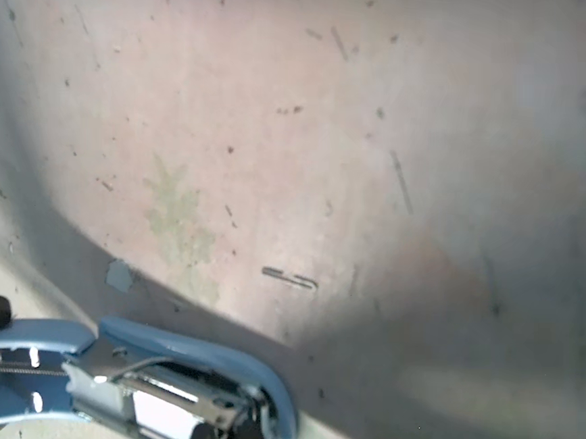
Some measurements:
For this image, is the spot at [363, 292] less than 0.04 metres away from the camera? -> no
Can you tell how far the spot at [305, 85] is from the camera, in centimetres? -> Depth: 7.9 centimetres.
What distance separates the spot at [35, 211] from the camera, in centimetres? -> Close to 13.7 centimetres.
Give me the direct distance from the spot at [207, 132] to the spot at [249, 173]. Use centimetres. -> I get 1.2 centimetres.
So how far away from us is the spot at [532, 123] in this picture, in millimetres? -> About 66 millimetres.
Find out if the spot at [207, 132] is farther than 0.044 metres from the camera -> yes
